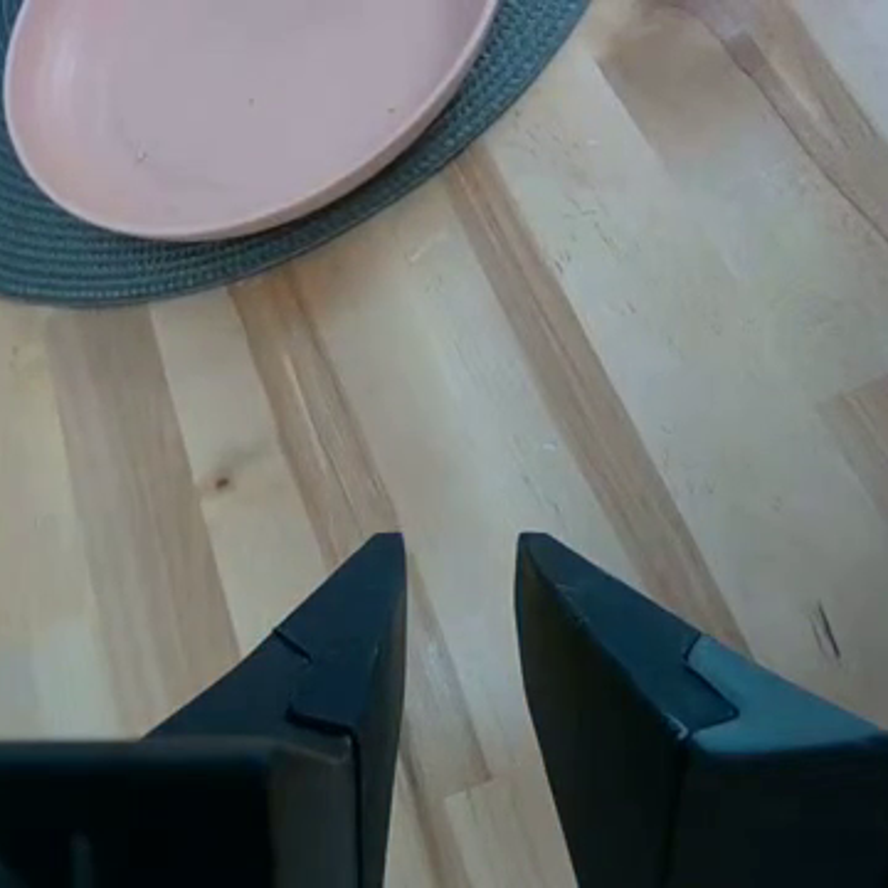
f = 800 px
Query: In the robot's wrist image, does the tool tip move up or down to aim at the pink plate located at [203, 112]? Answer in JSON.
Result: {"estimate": "up"}
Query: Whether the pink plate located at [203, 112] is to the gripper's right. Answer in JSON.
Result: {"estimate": false}
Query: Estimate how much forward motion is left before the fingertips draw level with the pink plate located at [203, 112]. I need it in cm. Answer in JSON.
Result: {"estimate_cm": 21.8}
